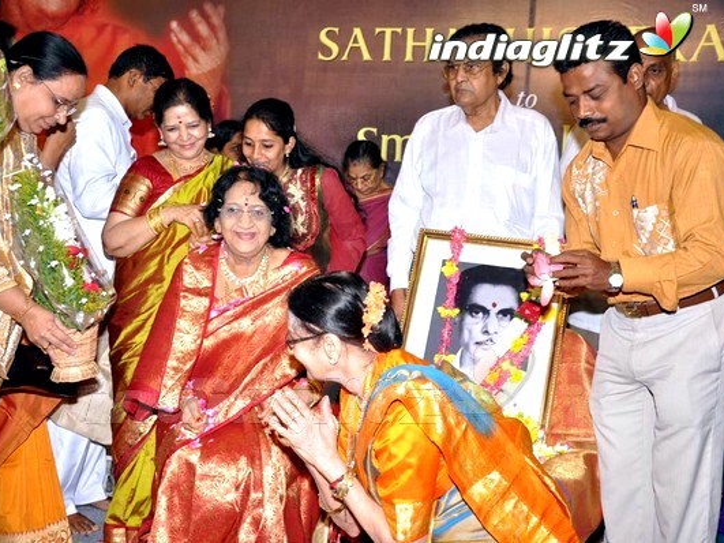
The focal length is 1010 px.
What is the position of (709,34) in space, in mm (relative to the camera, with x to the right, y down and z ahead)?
(1420, -966, 4142)

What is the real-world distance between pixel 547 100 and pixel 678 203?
1412mm

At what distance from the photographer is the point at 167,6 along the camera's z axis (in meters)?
4.70

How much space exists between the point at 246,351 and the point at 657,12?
2207 mm

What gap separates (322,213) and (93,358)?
3.73ft

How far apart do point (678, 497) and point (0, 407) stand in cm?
226

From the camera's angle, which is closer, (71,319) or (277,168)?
(71,319)

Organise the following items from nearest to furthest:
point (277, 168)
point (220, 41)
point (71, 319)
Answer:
1. point (71, 319)
2. point (277, 168)
3. point (220, 41)

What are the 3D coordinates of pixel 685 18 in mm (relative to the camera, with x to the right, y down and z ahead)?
(1313, -1028, 4120)

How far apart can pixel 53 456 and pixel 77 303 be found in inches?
37.4

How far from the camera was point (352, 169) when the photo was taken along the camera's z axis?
4.44m

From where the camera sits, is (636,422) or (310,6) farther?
(310,6)

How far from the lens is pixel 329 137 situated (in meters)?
4.50

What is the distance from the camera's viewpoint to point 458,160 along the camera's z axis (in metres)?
3.90

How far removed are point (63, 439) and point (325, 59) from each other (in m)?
2.00

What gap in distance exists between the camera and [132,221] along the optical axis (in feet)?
12.4

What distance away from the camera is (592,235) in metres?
3.29

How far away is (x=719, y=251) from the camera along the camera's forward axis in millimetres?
2934

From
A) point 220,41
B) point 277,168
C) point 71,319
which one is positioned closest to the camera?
point 71,319

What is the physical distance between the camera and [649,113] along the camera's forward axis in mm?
3113

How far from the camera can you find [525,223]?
3.86 metres

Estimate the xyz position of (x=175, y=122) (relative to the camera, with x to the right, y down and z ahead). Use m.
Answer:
(-0.71, -0.57, 3.81)
